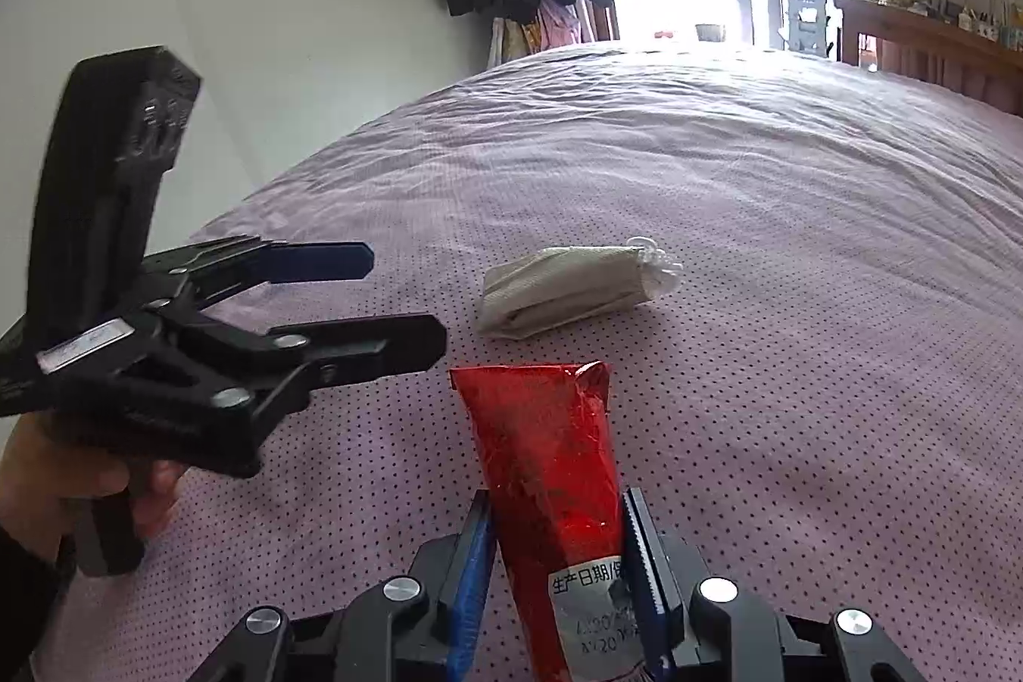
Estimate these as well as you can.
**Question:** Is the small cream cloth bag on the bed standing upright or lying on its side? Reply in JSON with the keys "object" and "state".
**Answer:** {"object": "cream cloth bag", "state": "lying on its side"}

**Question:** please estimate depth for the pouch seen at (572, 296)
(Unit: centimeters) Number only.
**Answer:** 19.4

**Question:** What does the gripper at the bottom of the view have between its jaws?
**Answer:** It is holding a red packet with a pale printed label.

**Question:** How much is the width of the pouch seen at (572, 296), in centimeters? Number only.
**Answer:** 3.3

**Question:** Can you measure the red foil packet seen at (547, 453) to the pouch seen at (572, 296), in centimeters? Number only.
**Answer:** 10.3

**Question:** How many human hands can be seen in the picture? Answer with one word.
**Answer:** One

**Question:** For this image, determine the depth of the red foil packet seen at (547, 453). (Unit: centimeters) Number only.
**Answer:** 10.7

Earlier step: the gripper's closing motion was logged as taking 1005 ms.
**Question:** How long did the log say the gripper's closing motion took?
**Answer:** The log said the closing motion took 1005 ms.

